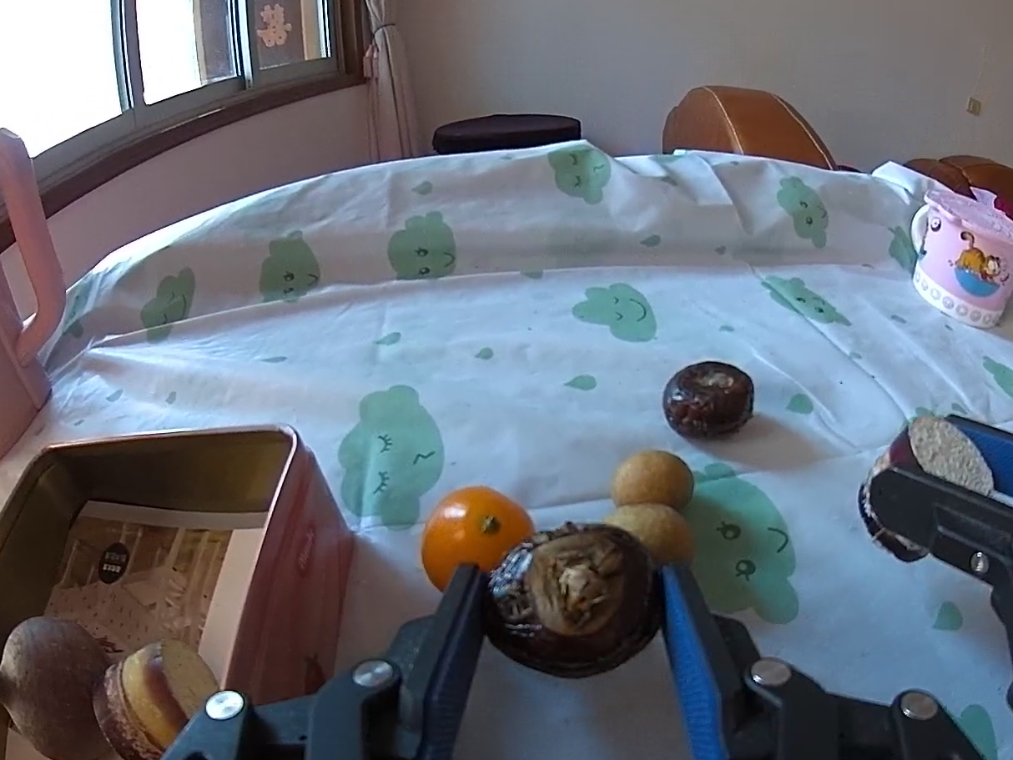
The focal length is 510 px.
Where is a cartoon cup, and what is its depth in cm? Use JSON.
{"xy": [973, 251], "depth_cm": 26.5}
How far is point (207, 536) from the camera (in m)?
0.155
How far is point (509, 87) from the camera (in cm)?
188.8
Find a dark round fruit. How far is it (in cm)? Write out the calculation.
Location: (709, 398)
Opposite edges: (662, 399), (753, 399)
Span in the image = 753 - 662 = 91 px
True span ≈ 3.6 cm
Depth = focal length × true span / span in the image = 510 × 3.6 / 91 = 20.2 cm
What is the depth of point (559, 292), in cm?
28.7
